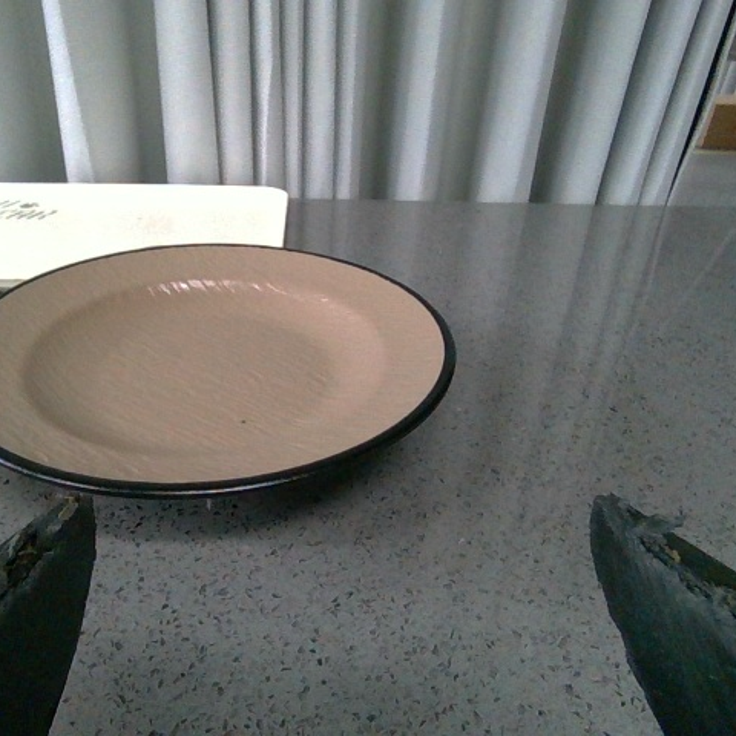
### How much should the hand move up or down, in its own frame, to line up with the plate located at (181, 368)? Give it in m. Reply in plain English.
The up/down move of the end effector in its own frame that lines it up with the plate located at (181, 368) is 0.084 metres down.

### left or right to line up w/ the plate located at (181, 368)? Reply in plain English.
The plate located at (181, 368) lies to the gripper's left.

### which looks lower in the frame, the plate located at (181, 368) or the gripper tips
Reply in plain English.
The gripper tips are lower in the frame.

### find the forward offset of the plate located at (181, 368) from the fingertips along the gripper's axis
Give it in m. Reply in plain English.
Depth-wise, along the approach, the plate located at (181, 368) lies in front of the fingers by 0.197 metres.

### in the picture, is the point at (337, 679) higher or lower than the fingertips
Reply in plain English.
In the picture, the point at (337, 679) appears lower than the fingertips.

